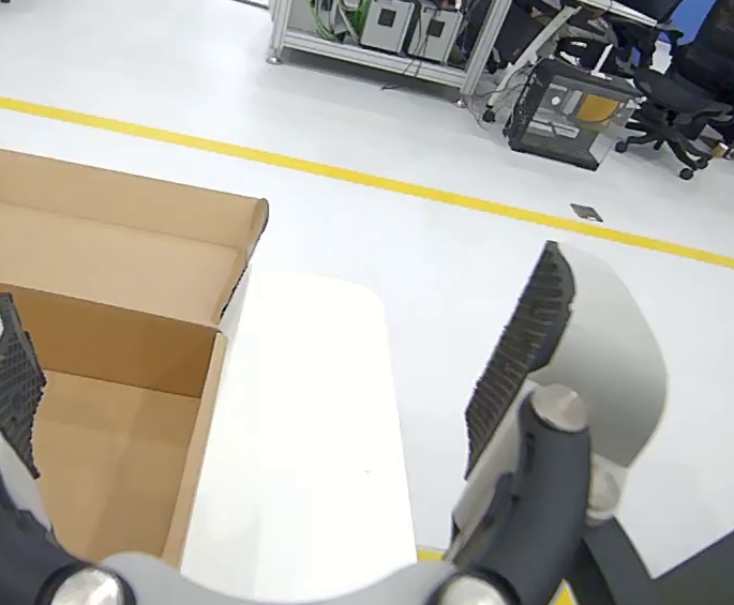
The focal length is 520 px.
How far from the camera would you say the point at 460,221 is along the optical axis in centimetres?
209.9

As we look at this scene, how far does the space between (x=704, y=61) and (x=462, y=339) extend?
2.761 metres

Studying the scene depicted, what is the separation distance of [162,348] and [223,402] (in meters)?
0.059

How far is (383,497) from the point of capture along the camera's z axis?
1.100 ft

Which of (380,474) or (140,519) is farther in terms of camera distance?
(380,474)

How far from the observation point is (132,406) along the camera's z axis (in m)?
0.325

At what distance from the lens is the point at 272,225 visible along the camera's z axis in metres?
1.758

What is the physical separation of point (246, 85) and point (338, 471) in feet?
8.515

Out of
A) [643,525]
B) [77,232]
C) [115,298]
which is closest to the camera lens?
[115,298]

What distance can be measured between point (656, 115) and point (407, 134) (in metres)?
1.702

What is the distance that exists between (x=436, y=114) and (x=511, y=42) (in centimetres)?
78.1

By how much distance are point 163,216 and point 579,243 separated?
2056 mm

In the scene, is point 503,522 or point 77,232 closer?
point 503,522

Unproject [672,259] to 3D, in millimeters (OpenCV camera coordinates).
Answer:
(1297, -186, 2354)

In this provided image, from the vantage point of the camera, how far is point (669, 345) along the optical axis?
6.240ft

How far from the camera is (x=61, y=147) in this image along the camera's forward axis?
176.3cm

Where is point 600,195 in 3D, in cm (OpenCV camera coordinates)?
(115.3, -54.1, 270.0)

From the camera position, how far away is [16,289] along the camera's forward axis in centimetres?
28.7

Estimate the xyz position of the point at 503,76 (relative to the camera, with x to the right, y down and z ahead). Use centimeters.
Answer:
(85.5, -145.7, 332.5)

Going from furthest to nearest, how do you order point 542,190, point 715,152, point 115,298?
point 715,152, point 542,190, point 115,298

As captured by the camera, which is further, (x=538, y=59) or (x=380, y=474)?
(x=538, y=59)

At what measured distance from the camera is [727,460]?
5.166 ft

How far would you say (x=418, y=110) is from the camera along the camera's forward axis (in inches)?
113.17
